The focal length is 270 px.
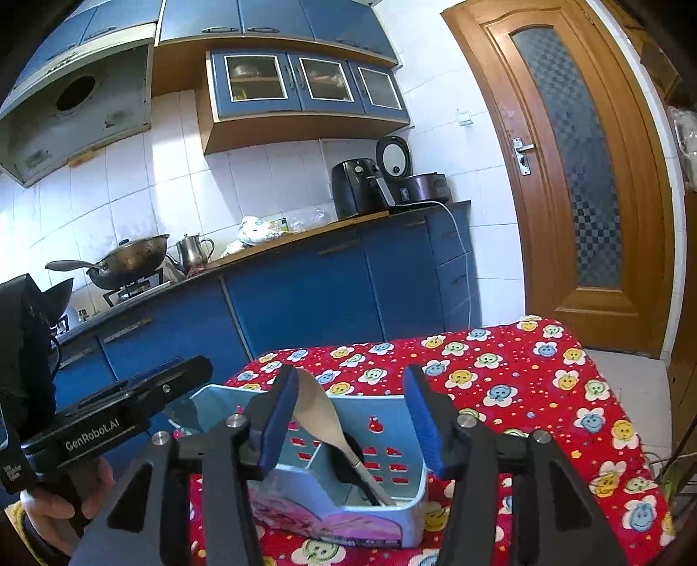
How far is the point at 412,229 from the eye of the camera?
3.376 feet

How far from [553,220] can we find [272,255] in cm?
117.6

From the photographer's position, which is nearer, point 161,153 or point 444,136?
point 161,153

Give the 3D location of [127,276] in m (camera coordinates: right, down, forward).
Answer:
(-0.679, -0.079, 0.607)

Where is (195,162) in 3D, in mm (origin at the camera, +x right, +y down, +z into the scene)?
(-694, -633, 937)

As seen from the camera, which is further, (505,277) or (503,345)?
(505,277)

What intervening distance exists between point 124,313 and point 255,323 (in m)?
0.36

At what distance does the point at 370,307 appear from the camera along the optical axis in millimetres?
927

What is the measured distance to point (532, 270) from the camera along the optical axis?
107.7 centimetres

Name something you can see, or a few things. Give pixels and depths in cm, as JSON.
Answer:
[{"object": "pale wooden-looking spoon", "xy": [323, 418], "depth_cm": 16.1}]

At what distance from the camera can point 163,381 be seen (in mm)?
123

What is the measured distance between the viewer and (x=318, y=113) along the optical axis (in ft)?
3.10

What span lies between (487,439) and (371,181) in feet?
3.84

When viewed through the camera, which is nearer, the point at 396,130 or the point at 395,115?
the point at 395,115

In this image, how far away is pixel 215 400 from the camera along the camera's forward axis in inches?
8.34

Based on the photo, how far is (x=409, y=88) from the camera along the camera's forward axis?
1.18 m

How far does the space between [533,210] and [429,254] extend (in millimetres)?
566

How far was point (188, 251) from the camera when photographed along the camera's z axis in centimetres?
89.5
